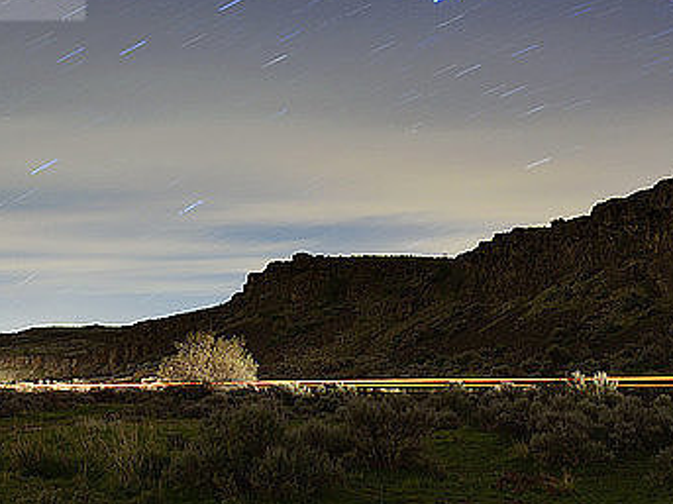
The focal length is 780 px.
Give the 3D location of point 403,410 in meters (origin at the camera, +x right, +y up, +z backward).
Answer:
(1.27, -3.03, -14.65)

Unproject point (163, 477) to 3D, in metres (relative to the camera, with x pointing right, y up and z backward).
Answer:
(-2.35, -3.09, -10.67)

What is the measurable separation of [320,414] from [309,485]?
9.53 meters

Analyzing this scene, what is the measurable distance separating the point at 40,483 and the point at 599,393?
43.5 ft

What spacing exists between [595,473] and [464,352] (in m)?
44.8

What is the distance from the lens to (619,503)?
10.3 m

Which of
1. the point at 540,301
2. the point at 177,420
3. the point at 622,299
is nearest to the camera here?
the point at 177,420

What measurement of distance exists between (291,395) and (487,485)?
14920 millimetres

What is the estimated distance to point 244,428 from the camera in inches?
464

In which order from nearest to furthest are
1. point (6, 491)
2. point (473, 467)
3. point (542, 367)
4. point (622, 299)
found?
point (6, 491) → point (473, 467) → point (542, 367) → point (622, 299)

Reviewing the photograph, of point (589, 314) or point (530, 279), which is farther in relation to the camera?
point (530, 279)

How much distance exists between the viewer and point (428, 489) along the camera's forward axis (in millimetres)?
11228

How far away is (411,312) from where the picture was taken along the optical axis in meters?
79.5

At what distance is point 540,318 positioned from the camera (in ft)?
177

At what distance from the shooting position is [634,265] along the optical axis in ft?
172

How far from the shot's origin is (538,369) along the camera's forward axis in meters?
40.6

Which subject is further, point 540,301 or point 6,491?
point 540,301

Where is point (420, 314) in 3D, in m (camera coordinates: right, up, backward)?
(8.33, -6.21, -75.85)

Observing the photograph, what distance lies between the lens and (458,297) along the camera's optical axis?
75068 mm

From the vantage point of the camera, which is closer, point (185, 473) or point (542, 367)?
point (185, 473)

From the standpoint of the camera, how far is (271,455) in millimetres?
10638

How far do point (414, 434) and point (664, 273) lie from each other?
40850 mm

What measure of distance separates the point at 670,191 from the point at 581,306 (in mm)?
11982
